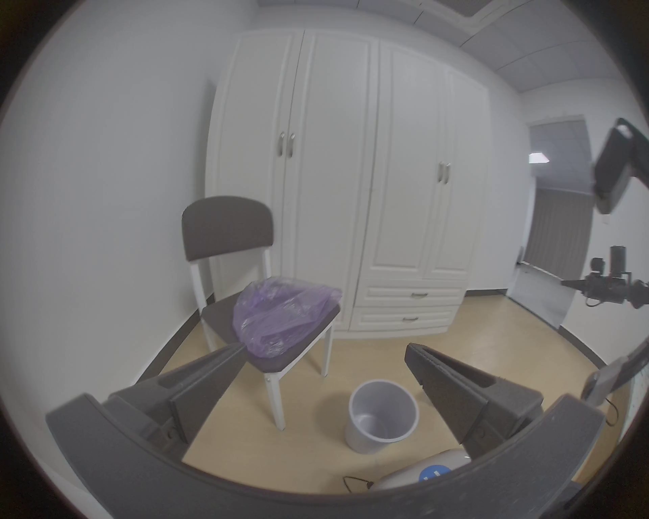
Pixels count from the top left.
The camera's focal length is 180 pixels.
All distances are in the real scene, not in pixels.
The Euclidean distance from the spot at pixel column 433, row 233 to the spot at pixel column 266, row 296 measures 88.1 cm.
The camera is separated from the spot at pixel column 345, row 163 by 72.4 cm.
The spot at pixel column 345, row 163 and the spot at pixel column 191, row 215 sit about 64.5 cm from each other.
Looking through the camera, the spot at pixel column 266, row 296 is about 53.0 cm away.
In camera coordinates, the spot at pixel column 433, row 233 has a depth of 85.4 cm.
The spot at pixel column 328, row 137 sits 68.1 cm from the camera.
